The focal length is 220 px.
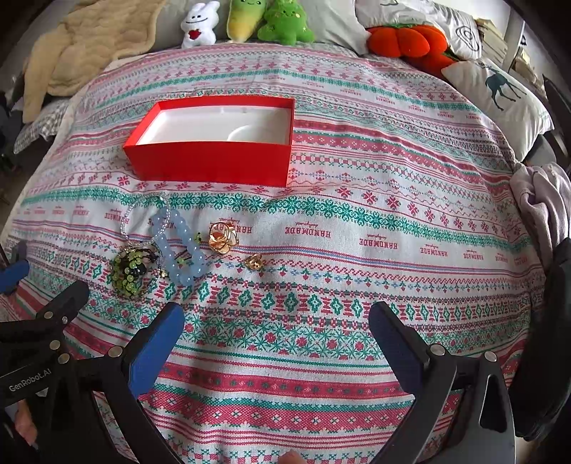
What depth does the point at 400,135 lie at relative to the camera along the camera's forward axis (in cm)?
27.3

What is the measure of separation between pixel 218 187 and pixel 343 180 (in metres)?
0.136

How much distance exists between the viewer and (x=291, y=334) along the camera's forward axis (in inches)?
5.66

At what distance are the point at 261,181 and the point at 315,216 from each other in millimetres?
69

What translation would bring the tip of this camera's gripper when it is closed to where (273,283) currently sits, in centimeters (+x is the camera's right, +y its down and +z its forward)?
(-0.6, -0.2, 4.7)

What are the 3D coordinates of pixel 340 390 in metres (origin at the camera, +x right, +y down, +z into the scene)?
(0.045, 0.111, 0.131)

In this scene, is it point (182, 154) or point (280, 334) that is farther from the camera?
point (182, 154)

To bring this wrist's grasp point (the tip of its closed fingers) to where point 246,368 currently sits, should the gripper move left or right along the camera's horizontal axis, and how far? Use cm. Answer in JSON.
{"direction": "left", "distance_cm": 2.4}

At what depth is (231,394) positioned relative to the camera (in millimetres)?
120

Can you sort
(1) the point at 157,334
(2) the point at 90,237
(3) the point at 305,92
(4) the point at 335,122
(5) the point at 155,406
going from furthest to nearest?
(3) the point at 305,92 → (4) the point at 335,122 → (2) the point at 90,237 → (5) the point at 155,406 → (1) the point at 157,334

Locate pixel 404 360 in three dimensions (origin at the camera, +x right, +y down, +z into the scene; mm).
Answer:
(49, 47, 66)

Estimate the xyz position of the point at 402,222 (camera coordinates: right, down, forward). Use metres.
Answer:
(0.129, -0.019, 0.204)

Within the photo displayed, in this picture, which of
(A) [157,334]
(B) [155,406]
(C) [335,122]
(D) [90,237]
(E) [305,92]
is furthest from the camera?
(E) [305,92]

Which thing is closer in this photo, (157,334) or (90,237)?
(157,334)

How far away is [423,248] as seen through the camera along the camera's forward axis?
19.4 cm

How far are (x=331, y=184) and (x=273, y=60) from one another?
0.328 meters

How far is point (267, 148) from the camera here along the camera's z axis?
181 mm

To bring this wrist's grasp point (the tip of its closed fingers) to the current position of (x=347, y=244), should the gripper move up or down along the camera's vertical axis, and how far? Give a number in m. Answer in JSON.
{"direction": "up", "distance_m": 0.033}

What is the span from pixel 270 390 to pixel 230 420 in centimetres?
3.9

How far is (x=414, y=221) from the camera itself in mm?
208

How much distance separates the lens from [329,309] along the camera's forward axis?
0.158 m

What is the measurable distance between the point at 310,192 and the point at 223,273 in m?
0.111

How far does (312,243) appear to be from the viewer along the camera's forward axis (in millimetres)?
192

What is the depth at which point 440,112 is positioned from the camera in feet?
0.986

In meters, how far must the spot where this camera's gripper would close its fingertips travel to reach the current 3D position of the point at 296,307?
0.034

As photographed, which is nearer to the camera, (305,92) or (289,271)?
(289,271)

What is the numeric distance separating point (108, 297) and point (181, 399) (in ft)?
0.378
